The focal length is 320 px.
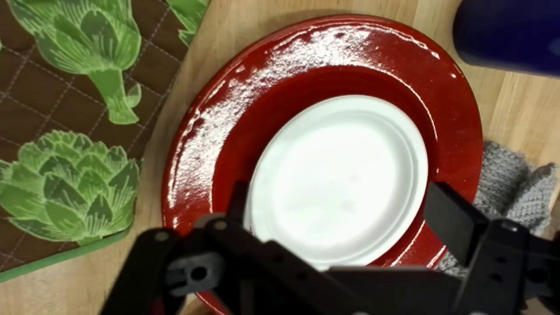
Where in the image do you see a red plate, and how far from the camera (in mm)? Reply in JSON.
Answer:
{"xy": [456, 122], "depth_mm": 253}

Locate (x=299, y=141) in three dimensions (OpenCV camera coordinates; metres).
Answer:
(0.014, -0.011, 0.229)

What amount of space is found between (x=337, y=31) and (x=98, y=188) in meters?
0.175

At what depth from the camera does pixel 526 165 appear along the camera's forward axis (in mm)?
274

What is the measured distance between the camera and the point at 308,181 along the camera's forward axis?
0.245m

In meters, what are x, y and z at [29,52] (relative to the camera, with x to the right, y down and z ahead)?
(-0.126, -0.053, 0.161)

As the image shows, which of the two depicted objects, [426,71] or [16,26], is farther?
[426,71]

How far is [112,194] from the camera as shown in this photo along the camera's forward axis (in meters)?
0.195

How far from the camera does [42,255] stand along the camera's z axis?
0.639 ft

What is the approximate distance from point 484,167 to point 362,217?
0.113 m

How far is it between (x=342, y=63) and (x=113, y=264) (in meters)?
0.220

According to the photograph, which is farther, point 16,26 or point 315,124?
point 315,124

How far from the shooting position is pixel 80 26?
0.161m

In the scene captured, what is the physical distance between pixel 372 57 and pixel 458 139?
10.4 centimetres

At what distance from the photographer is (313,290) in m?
0.077

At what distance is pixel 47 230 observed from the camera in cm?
18.9

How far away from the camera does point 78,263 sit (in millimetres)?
230

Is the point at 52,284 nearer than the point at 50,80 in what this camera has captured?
No
